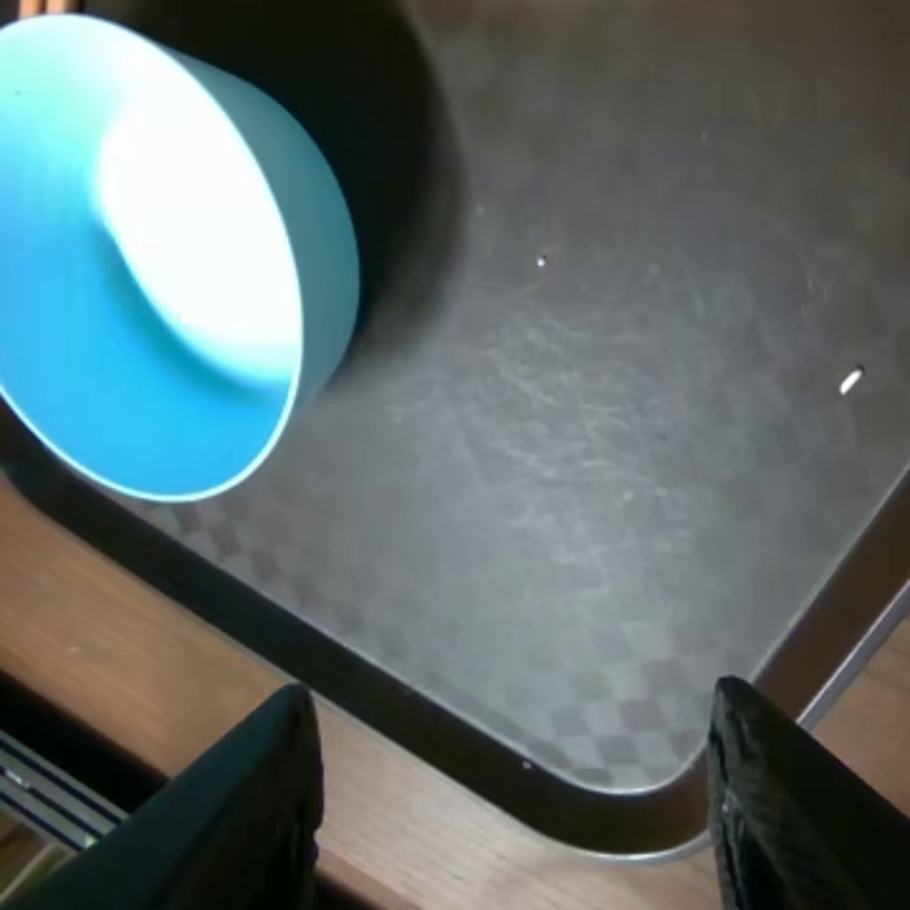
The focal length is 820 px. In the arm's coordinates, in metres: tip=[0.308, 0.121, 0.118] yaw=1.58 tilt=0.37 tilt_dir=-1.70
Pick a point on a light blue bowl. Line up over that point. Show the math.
Light blue bowl: at (142, 231)
Going straight down, the gripper lands at: (688, 412)
Error right in the image ≈ -0.170 m
Error up in the image ≈ 0.038 m
Image right, in the arm's axes = (cos(yaw), sin(yaw)) = (cos(1.58), sin(1.58)) = (-0.009, 1.000)
Image up, in the arm's axes = (-sin(yaw), cos(yaw)) = (-1.000, -0.009)
Move = error right × image right + error up × image up = -0.170 × (-0.009, 1.000) + 0.038 × (-1.000, -0.009) = (-0.036, -0.170) m
New position = tip + move = (0.308, 0.121) + (-0.036, -0.170) = (0.272, -0.049) m
Distance to move = √((-0.036)² + (-0.170)²) = 0.174 m
Lined up before the move (within 0.02 m)? 0.174 ≥ 0.02, so no
